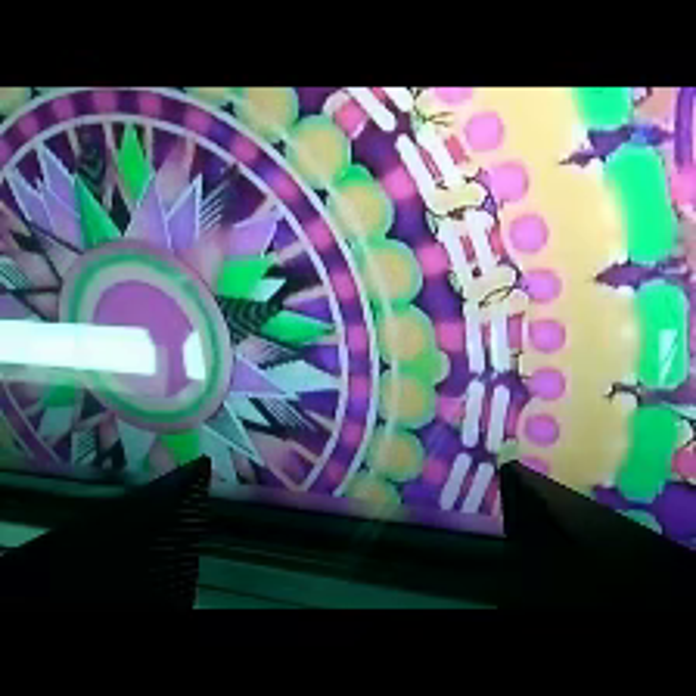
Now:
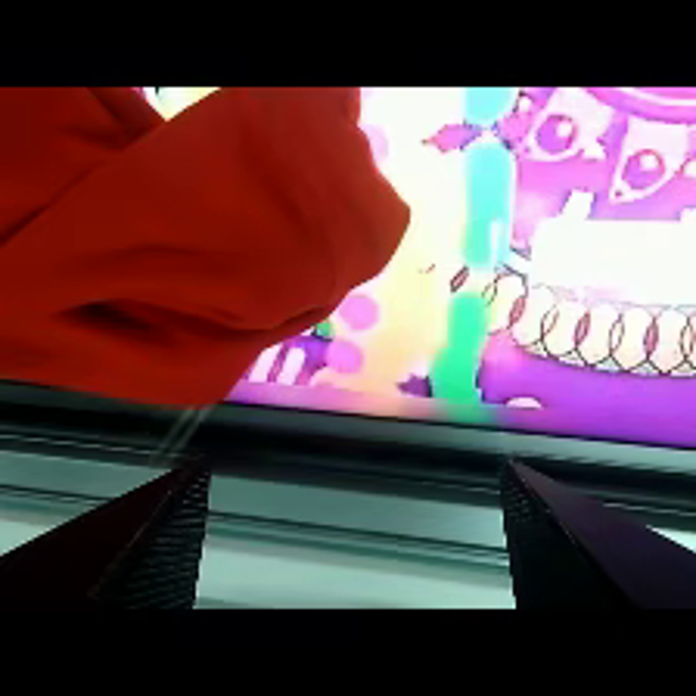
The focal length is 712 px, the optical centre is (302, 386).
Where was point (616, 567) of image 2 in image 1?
on the gripper
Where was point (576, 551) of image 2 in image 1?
on the gripper
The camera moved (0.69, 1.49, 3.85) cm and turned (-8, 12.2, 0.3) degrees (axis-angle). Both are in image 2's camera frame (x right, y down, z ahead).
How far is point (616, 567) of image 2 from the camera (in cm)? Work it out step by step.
Match in image 1: it moves with the camera, so can't triangulate
Depth by eye ≈ 12.3 cm
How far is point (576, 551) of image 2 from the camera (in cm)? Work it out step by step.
Match in image 1: it moves with the camera, so can't triangulate
Depth by eye ≈ 13.7 cm
